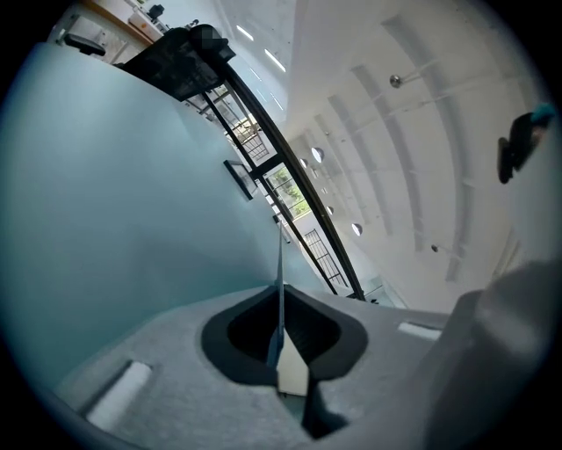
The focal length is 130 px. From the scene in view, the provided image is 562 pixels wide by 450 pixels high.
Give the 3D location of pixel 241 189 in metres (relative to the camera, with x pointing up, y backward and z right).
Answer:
(0.106, -0.417, -0.126)

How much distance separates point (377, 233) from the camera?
4.917m

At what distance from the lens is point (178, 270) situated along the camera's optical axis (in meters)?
0.107

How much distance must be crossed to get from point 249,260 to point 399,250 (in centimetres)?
556.4

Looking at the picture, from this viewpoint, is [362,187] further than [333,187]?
No

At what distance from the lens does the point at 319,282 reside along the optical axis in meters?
0.792

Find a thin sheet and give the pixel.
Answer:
[281, 299]

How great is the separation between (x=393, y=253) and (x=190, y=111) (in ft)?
18.879

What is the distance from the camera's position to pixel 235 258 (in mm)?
204

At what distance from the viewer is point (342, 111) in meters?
2.901

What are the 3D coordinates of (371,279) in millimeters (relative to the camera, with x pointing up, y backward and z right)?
(-2118, -4070, 3370)

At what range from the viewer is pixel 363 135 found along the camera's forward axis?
9.589 ft

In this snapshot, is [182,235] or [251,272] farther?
[251,272]

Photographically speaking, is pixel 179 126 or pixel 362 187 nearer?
pixel 179 126

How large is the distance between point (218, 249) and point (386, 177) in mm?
4495

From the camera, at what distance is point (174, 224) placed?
129 millimetres

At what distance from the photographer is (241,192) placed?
1.295 ft

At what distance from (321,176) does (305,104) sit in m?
3.391
